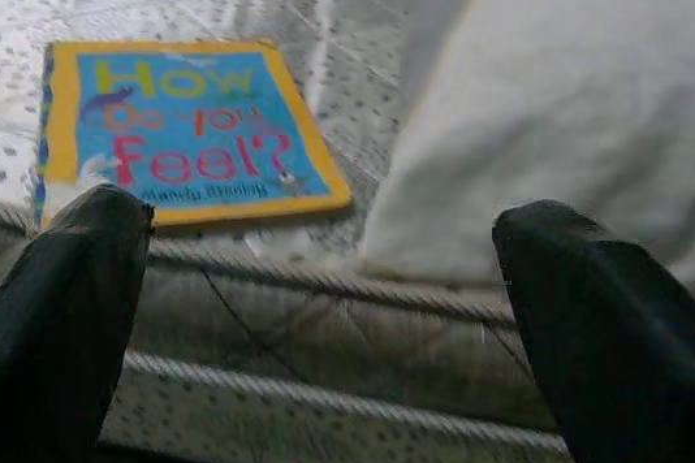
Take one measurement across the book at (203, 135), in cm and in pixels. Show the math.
Real size: about 17.5 cm
Opposite edges: (40, 135), (320, 135)
Size in pixels = 320 - 40 = 280 px
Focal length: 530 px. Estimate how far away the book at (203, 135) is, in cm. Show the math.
Distance from the camera = focal length * real size / size in pixels = 530 * 17.5 / 280 = 33.1 cm
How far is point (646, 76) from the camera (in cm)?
23.2
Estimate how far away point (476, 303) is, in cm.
26.4
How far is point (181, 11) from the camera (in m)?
0.474
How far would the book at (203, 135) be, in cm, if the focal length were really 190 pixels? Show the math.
Distance from the camera = focal length * real size / size in pixels = 190 * 17.5 / 280 = 11.9 cm
